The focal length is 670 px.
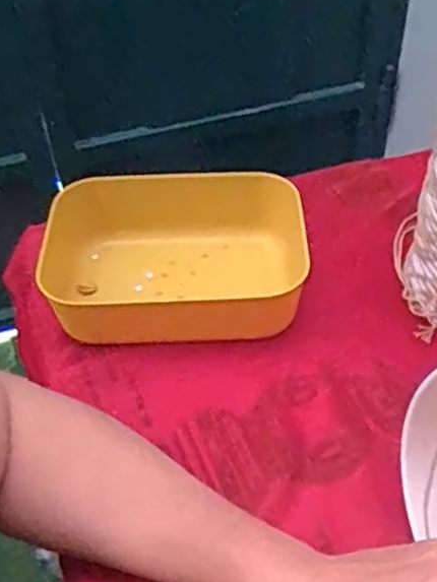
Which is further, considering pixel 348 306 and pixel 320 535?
pixel 348 306

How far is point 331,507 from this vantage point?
1.315 feet

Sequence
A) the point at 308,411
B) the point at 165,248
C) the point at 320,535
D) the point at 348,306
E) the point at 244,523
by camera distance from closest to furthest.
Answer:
the point at 244,523 < the point at 320,535 < the point at 308,411 < the point at 348,306 < the point at 165,248

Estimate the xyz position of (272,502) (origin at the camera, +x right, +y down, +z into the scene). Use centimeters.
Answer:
(3.3, 12.9, 40.5)

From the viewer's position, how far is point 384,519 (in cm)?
39.3

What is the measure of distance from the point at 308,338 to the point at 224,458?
11.5 cm

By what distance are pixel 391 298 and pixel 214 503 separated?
0.779 ft

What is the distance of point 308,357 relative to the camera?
0.483m

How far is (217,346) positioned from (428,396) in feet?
0.614

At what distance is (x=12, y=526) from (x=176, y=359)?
165 mm

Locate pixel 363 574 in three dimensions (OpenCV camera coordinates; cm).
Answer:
(6.8, 13.3, 30.9)

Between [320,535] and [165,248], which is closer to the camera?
[320,535]

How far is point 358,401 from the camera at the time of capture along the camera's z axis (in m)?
0.457

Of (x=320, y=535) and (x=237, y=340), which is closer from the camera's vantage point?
(x=320, y=535)

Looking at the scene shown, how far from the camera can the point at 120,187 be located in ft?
1.821

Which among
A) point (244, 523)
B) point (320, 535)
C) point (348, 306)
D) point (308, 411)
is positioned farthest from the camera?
point (348, 306)

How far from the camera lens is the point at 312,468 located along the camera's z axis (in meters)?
0.420

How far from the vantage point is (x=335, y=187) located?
62.3cm

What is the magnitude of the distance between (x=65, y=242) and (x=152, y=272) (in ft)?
0.260

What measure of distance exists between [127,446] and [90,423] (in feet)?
0.084

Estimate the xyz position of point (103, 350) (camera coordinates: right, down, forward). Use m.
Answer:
(-0.086, 0.045, 0.495)

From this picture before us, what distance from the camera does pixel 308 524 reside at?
0.394 meters

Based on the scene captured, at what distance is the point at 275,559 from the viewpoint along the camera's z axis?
1.064 feet
